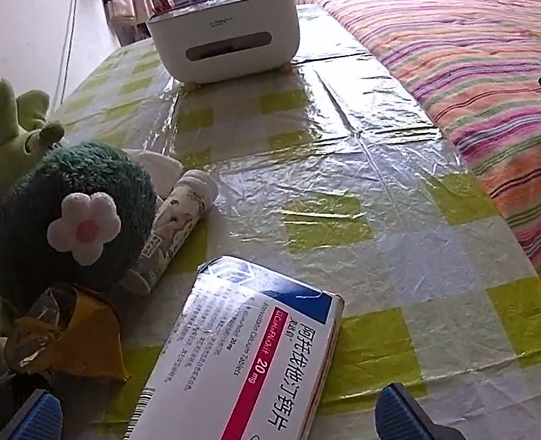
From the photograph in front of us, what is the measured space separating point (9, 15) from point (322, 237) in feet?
3.481

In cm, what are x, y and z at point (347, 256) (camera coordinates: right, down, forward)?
(4.9, 2.2, 24.6)

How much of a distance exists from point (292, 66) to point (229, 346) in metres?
0.484

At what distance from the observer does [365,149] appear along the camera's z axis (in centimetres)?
33.8

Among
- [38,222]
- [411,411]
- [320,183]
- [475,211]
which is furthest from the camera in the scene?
[320,183]

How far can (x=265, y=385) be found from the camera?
5.73 inches

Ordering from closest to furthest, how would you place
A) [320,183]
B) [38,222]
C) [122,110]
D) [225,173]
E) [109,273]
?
1. [38,222]
2. [109,273]
3. [320,183]
4. [225,173]
5. [122,110]

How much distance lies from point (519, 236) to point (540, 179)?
0.197 ft

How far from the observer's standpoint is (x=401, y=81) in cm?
50.8

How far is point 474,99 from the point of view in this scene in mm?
400

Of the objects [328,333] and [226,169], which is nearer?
[328,333]

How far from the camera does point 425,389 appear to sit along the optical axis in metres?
0.169

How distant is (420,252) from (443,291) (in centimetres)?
3.4

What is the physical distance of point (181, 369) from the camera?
0.135 meters

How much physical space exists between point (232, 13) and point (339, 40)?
0.789 ft

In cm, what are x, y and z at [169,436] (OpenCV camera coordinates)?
(-3.2, 7.1, 11.3)

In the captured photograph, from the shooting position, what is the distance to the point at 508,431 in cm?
14.2

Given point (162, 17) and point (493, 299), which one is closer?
point (493, 299)

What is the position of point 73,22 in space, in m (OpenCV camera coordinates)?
(-0.634, -0.706, 1.109)

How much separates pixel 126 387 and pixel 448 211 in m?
0.242

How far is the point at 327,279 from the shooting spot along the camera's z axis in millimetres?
234

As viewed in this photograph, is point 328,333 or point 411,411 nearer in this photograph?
point 411,411

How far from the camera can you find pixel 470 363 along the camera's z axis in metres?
0.175
